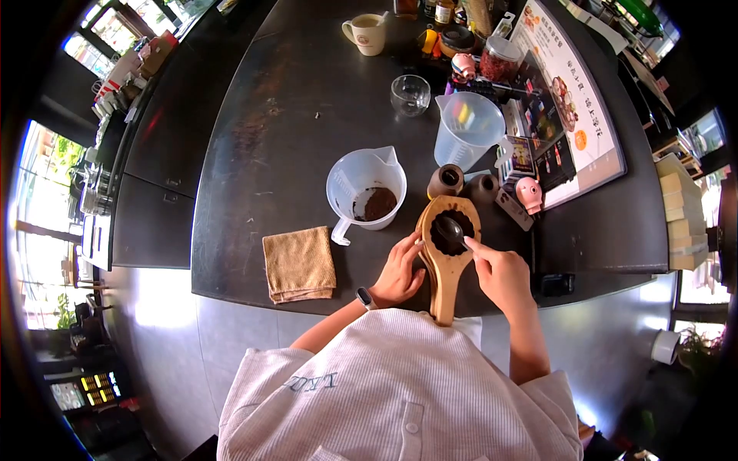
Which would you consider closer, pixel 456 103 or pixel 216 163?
pixel 456 103

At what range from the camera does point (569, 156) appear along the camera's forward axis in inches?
11.31

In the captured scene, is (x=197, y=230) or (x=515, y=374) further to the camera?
(x=197, y=230)

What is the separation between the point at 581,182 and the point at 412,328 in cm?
36.6

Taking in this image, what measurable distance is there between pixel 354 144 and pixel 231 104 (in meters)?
0.467

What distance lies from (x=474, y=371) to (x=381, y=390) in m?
0.115

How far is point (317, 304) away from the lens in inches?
18.65

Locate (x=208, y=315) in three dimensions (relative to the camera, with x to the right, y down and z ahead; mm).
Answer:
(-1279, 623, 1390)

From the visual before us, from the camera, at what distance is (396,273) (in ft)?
1.326

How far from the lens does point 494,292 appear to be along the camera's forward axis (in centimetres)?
28.7

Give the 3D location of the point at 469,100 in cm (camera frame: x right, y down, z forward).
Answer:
(18.9, -27.1, 40.2)

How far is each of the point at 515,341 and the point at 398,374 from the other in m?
0.183

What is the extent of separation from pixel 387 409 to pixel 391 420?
14 mm

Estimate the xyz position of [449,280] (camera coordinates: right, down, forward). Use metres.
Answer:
(0.119, 0.077, 0.368)

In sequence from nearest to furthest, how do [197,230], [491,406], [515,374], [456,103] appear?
[491,406]
[515,374]
[456,103]
[197,230]

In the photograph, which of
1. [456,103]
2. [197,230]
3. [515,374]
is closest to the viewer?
[515,374]

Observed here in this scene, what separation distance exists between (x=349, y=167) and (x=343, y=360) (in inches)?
11.17

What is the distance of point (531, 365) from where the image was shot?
26.3 cm

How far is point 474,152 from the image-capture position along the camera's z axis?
1.561 ft

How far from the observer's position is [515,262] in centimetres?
27.9

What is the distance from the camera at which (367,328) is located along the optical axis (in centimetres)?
35.0

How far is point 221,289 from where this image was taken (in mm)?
494

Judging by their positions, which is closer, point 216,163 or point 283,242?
point 283,242
